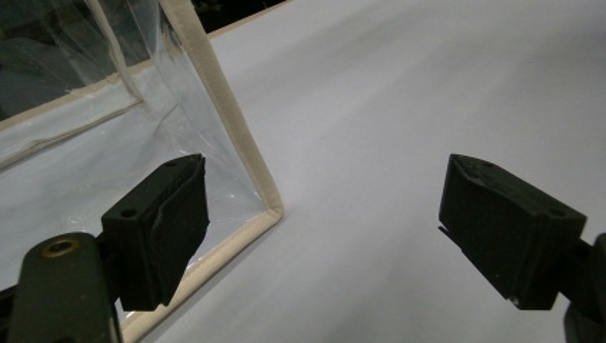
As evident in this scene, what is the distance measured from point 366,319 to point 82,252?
0.379 feet

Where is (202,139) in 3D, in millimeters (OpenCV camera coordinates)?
(-85, -27, 261)

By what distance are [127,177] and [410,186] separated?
0.676ft

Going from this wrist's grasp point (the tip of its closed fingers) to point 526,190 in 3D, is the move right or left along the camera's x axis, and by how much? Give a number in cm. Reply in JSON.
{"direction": "right", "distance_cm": 4.4}

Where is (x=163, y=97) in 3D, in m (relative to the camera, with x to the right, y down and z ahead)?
(-0.149, -0.079, 0.330)

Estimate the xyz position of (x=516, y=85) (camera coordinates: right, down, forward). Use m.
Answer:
(0.177, -0.072, 0.256)

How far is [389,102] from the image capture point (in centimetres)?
26.3

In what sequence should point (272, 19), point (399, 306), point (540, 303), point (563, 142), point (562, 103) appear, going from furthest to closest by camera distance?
point (272, 19) → point (562, 103) → point (563, 142) → point (399, 306) → point (540, 303)

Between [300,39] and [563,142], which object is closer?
[563,142]

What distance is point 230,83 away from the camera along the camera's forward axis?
0.332 meters

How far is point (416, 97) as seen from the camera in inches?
10.32

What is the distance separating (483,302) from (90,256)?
5.84 inches

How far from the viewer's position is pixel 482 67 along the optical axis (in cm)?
28.4

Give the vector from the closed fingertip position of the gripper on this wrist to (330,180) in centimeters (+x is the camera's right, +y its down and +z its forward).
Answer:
(0.8, 0.4, 9.2)

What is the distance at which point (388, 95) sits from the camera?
0.888ft

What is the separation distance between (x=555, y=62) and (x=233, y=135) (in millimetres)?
294

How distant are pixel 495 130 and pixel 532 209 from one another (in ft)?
0.582

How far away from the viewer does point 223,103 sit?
147mm

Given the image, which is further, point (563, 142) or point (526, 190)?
point (563, 142)

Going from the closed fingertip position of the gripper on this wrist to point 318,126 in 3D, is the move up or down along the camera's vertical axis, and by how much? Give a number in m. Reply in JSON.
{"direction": "up", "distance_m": 0.039}

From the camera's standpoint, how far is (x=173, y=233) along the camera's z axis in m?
0.079

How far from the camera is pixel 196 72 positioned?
0.138m

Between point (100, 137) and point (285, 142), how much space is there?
18.1 cm

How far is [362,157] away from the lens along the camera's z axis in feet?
0.708

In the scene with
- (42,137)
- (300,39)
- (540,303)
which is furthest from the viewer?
(300,39)

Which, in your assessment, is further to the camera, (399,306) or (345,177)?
(345,177)

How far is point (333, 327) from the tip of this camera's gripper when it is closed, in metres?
0.072
